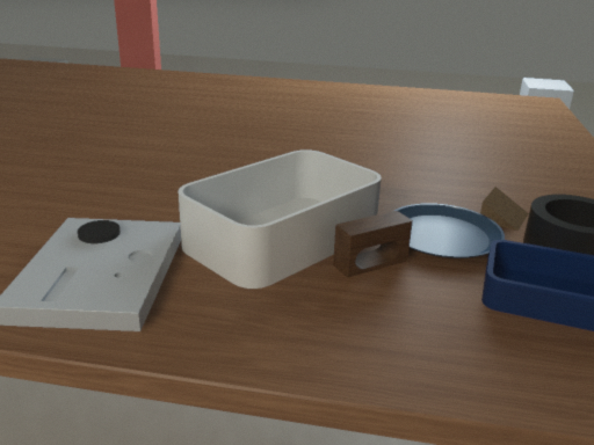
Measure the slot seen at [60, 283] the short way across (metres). 0.013
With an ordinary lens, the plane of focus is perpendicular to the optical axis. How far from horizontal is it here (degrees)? 64
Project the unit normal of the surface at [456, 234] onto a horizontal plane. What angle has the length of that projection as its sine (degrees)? 0
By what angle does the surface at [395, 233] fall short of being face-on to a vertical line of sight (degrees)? 90
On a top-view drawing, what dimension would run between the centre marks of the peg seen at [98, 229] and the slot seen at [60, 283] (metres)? 0.103
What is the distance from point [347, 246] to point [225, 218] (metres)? 0.130
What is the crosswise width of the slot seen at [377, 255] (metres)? 0.025
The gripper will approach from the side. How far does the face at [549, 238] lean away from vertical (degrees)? 0
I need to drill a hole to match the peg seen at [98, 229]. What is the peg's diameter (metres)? 0.045
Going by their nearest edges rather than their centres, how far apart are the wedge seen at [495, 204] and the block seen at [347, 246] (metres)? 0.151
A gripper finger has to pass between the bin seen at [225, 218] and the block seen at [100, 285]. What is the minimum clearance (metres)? 0.004
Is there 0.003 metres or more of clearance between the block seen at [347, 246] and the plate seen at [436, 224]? yes
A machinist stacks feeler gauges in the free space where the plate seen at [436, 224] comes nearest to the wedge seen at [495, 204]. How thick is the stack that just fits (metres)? 0.005
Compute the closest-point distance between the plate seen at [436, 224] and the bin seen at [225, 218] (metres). 0.010
